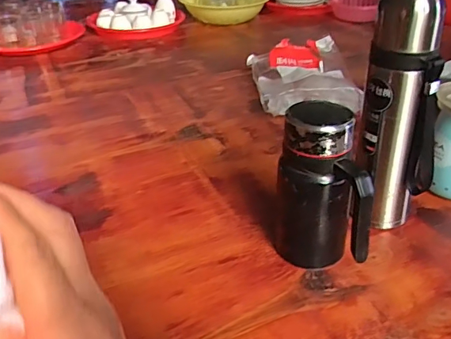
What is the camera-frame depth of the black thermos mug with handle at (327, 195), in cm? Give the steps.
Opposite edges: (328, 101), (322, 268)
Actual span across the line of sight: about 15.8 cm
Apparent span = sqrt((328 - 322)^2 + (268 - 101)^2) = 167 px
Focal length: about 480 px
Depth = focal length * actual span / apparent span = 480 * 15.8 / 167 = 45.4 cm
